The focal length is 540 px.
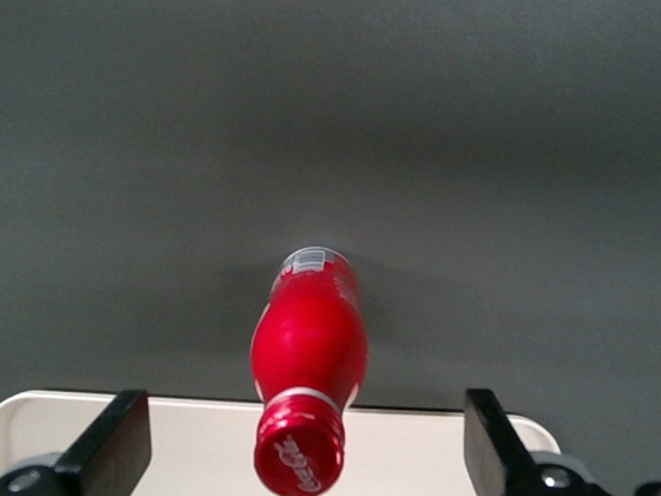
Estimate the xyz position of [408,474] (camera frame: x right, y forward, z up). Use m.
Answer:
(0.053, 0.370, -0.153)

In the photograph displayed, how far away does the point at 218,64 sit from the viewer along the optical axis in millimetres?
314

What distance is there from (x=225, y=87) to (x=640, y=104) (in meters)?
0.256

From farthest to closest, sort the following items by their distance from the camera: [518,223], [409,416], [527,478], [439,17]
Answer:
1. [409,416]
2. [518,223]
3. [439,17]
4. [527,478]

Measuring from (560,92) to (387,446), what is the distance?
255 millimetres

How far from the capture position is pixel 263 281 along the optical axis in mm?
343

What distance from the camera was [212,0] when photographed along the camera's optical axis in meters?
0.307

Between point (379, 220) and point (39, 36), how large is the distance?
232 millimetres

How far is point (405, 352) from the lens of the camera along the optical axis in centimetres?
35.3

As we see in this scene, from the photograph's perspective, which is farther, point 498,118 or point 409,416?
point 409,416

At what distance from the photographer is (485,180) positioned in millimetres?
331

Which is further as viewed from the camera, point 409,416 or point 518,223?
point 409,416

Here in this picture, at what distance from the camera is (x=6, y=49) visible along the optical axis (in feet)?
1.021

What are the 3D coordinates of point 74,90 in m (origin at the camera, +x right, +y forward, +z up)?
(-0.155, 0.317, 0.095)

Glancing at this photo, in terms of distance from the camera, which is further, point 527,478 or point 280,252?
point 280,252

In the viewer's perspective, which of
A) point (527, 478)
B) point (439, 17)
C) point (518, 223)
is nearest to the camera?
point (527, 478)

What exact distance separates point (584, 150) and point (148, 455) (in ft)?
0.981

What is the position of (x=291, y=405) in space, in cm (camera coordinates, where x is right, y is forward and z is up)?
(-1.2, 17.0, -4.9)

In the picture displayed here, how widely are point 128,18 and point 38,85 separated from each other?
0.224 feet

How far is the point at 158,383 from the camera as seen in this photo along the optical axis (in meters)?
0.356

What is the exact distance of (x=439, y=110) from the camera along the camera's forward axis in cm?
32.2

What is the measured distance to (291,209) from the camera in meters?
0.333

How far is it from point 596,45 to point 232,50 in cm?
22.1
